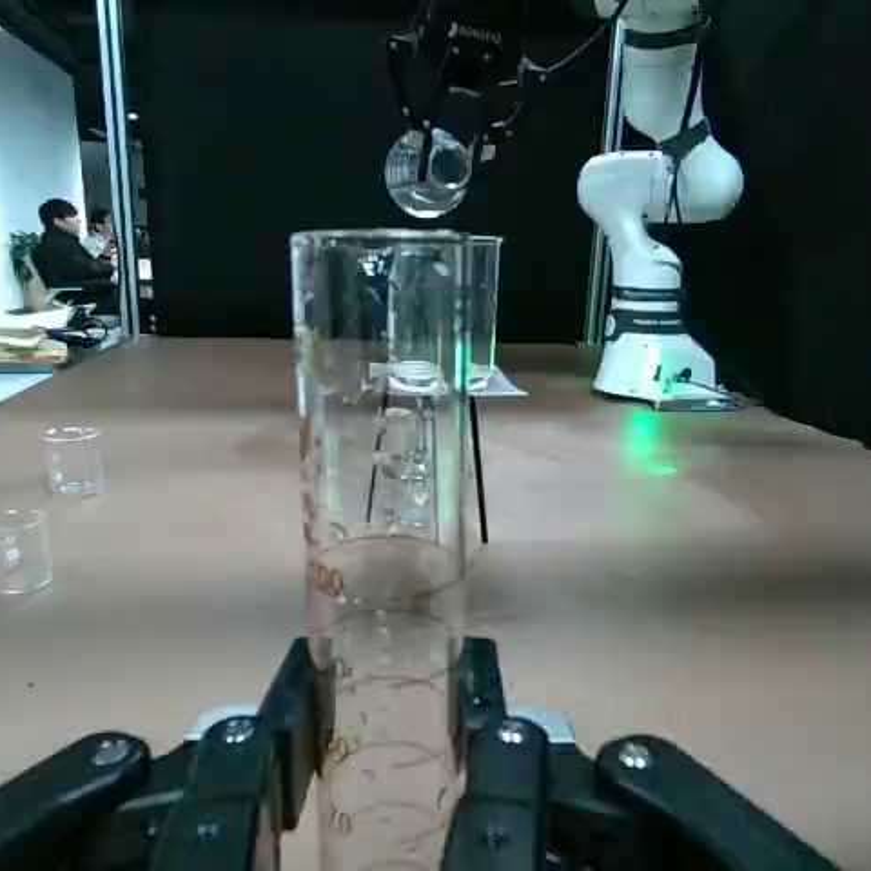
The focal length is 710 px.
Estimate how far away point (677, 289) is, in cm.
112.6
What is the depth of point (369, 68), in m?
1.588
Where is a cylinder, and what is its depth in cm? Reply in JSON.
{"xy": [380, 294], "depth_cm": 11.2}
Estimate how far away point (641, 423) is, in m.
1.017
